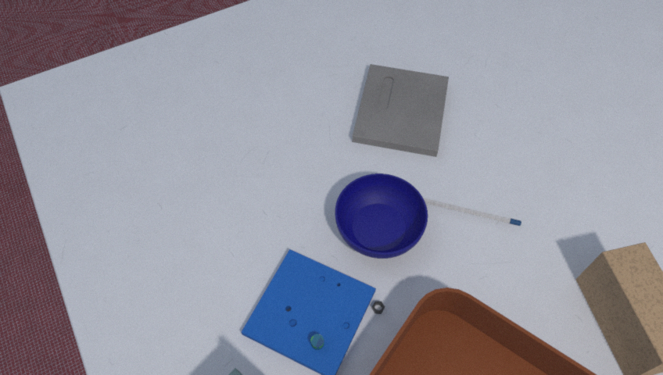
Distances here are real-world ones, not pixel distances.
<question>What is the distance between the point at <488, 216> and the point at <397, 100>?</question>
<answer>roughly 21.1 cm</answer>
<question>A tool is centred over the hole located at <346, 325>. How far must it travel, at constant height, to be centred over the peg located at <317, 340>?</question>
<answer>roughly 3.8 cm</answer>
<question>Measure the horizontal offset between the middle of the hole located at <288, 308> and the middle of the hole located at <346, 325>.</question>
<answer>roughly 6.8 cm</answer>
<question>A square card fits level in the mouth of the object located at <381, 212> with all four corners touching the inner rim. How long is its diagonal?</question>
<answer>roughly 10.7 cm</answer>
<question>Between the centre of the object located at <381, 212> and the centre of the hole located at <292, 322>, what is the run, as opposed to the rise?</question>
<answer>roughly 16.3 cm</answer>
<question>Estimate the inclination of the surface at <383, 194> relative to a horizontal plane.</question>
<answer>roughly 46°</answer>
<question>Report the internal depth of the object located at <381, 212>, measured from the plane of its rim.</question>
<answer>roughly 3.7 cm</answer>
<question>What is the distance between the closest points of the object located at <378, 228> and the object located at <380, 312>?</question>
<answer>roughly 4.9 cm</answer>
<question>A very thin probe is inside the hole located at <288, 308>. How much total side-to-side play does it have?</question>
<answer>roughly 0.7 cm</answer>
